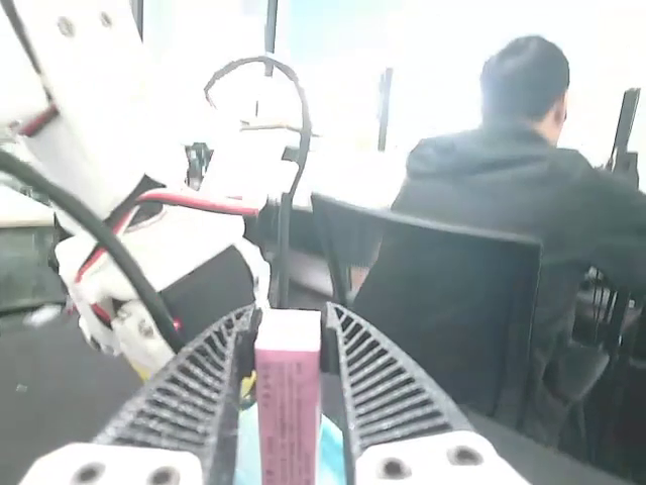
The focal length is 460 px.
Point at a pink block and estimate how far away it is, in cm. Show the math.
Pixel: (288, 405)
Edge pixels: (256, 397), (320, 397)
Apparent span = 320 - 256 = 64 px
Physical span ~ 1.8 cm
Distance = focal length * physical span / apparent span = 460 * 1.8 / 64 = 12.9 cm
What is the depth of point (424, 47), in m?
2.61
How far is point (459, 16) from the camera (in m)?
2.47
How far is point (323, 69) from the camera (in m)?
3.02
